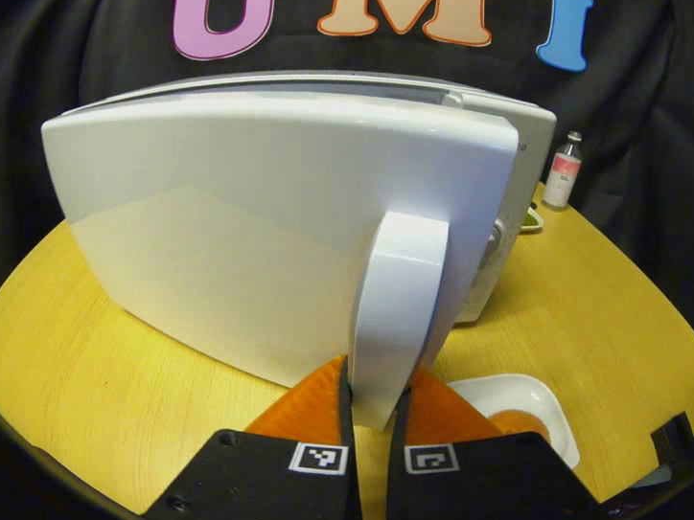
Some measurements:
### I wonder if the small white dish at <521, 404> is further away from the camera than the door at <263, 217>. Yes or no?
Yes.

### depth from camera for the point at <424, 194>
The distance from the camera to the point at <424, 194> is 8.0 centimeters.

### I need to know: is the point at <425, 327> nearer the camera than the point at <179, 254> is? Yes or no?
Yes.

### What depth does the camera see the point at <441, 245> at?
Seen from the camera, the point at <441, 245> lies at a depth of 8.0 centimeters.

